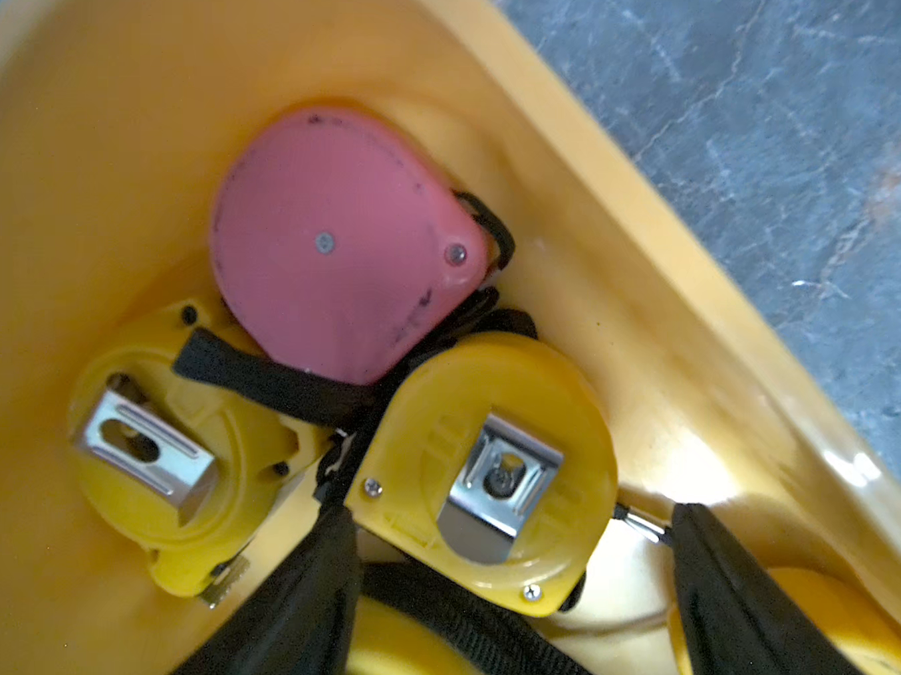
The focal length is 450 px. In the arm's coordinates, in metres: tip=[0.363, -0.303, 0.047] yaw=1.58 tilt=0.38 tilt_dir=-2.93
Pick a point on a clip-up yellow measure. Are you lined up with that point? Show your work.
Clip-up yellow measure: at (486, 478)
Going straight down, the gripper lands at: (508, 528)
Offset right in the picture ≈ -0.005 m
Offset up in the picture ≈ 0.011 m
Picture right, in the arm's axes = (cos(yaw), sin(yaw)) = (cos(1.58), sin(1.58)) = (-0.009, 1.000)
Picture up, in the arm's axes = (-sin(yaw), cos(yaw)) = (-1.000, -0.009)
Move = offset right × picture right + offset up × picture up = -0.005 × (-0.009, 1.000) + 0.011 × (-1.000, -0.009) = (-0.011, -0.005) m
Goal = tip + move = (0.363, -0.303) + (-0.011, -0.005) = (0.352, -0.308) m
Length of the move = √((-0.011)² + (-0.005)²) = 0.012 m
Lined up (within 0.02 m)? 0.012 < 0.02, so yes
